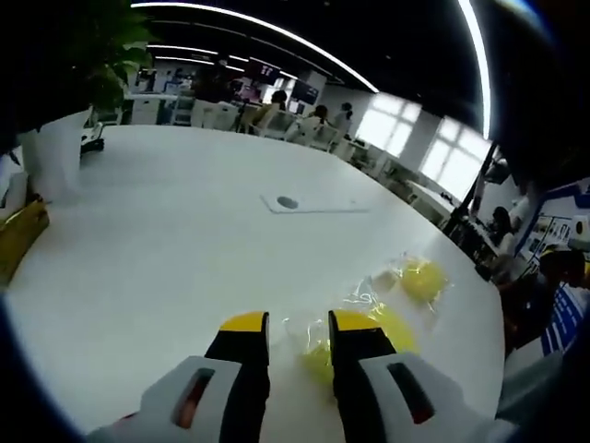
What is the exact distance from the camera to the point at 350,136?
5539mm

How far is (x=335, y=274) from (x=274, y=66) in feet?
11.44

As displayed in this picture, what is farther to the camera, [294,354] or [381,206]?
[381,206]

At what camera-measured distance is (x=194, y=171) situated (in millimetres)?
348

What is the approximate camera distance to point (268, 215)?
311 millimetres

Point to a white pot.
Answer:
(60,148)

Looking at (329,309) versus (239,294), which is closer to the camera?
(239,294)

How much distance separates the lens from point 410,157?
4.26 metres

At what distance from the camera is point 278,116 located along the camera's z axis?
2304 millimetres

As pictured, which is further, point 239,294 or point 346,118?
point 346,118

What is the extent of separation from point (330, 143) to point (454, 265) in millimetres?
2789

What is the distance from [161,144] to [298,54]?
19.269 ft

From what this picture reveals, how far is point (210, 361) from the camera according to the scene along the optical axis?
0.180 feet

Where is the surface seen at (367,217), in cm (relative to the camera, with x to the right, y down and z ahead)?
(17.0, -1.1, 46.5)

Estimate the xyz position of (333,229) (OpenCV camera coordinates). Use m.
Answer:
(0.062, 0.014, 0.350)

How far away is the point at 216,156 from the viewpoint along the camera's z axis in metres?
0.45

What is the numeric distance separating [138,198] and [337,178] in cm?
60.3

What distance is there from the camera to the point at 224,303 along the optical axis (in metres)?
0.16
